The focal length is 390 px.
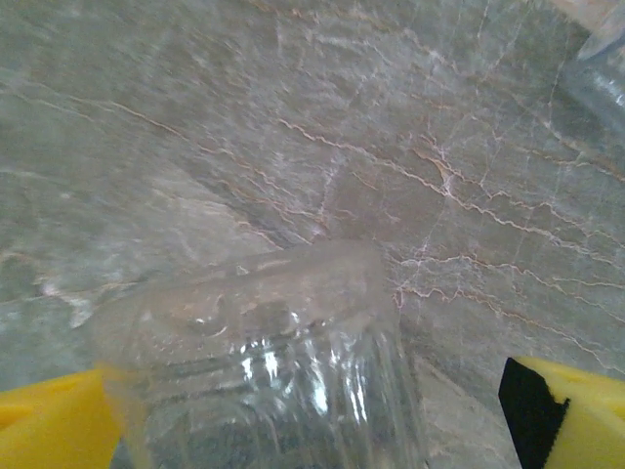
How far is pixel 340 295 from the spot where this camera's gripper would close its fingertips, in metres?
0.043

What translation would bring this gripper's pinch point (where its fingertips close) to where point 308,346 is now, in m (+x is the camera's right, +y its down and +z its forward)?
(-0.001, 0.002, 0.035)

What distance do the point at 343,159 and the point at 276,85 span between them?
3.8 centimetres

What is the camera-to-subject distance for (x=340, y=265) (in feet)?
0.444

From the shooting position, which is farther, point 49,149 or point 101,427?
point 49,149

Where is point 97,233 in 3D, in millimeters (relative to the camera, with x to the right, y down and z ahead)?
(-71, -1, 129)

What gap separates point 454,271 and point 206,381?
3.74 inches

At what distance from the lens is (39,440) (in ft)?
0.219

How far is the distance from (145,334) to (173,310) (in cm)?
1.1

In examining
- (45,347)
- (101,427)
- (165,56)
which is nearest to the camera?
(101,427)

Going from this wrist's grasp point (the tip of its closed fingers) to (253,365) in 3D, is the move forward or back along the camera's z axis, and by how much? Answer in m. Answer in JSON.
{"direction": "forward", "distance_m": 0.032}

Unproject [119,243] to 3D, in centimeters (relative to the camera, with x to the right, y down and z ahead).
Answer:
(-6.4, 0.3, 12.9)

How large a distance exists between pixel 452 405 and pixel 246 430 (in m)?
0.071

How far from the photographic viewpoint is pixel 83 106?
5.34 inches

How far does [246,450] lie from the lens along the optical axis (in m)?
0.122

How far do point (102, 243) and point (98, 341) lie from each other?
0.105 feet

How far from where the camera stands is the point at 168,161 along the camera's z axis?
0.446 feet

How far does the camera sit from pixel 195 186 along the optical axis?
136mm

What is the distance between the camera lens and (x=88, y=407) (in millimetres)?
80

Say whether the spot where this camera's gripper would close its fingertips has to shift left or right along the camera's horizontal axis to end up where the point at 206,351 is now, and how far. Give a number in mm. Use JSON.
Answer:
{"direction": "left", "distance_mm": 34}

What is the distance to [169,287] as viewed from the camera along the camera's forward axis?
128 millimetres

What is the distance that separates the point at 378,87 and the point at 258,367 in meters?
0.113

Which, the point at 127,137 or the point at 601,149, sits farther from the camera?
the point at 601,149

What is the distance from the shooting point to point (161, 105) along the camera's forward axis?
0.139 m

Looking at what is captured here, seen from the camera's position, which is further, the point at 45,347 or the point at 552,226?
the point at 552,226

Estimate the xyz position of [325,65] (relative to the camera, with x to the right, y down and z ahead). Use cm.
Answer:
(0.7, -6.6, 14.9)

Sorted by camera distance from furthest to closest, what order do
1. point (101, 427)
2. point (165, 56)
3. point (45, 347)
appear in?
point (165, 56), point (45, 347), point (101, 427)
